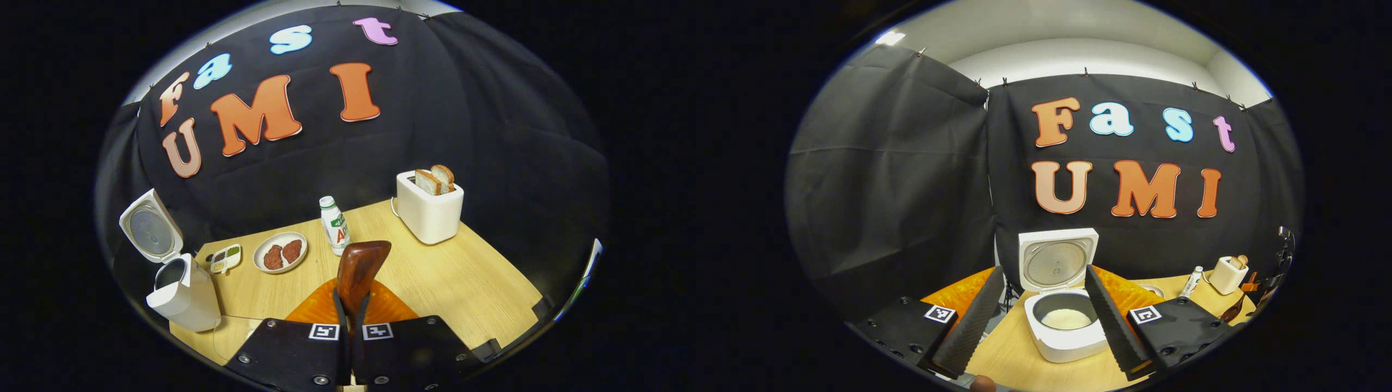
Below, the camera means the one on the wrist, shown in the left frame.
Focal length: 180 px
the small divided tray @ x=225, y=258 camera depth ... 20.1 in
the toaster @ x=430, y=212 camera distance ... 14.5 in
the spot at pixel x=284, y=241 to the bottle @ x=336, y=233 straight line ... 10.5 in
range to the table @ x=462, y=272 ... 12.1 in
front-most of the bottle @ x=336, y=233, the spot at pixel x=284, y=241 ... the bottle @ x=336, y=233
depth reading for the wooden spoon @ x=358, y=267 ... 3.5 in
the plate @ x=280, y=252 distance from viewpoint ... 20.6 in
